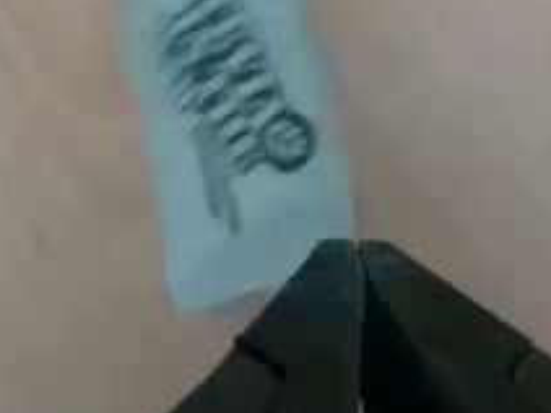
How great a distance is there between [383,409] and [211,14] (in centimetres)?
7.0

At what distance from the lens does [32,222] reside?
0.442 feet

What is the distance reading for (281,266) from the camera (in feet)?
0.425

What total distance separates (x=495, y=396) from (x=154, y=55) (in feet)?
0.280

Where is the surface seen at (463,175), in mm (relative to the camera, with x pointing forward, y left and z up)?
(129, -29, 5)

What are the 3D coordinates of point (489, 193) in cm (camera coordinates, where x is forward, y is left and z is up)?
(12.8, -3.2, 0.2)

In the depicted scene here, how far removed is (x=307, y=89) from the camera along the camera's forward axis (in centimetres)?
13.0

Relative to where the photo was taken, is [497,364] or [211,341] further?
[211,341]

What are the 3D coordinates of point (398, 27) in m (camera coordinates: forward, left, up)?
(0.131, -0.019, 0.028)

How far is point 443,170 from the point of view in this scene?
12.9 centimetres

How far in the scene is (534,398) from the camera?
0.067 metres

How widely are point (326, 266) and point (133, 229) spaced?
0.046 metres

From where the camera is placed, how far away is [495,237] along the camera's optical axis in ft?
0.419

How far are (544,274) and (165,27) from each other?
0.070 m

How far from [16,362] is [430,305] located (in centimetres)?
7.5

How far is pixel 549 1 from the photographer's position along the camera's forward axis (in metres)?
0.129

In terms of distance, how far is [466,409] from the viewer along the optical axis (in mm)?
66

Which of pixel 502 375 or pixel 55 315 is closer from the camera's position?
pixel 502 375

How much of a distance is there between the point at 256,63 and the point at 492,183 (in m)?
0.041

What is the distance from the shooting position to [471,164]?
129 mm

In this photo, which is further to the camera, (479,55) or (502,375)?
(479,55)
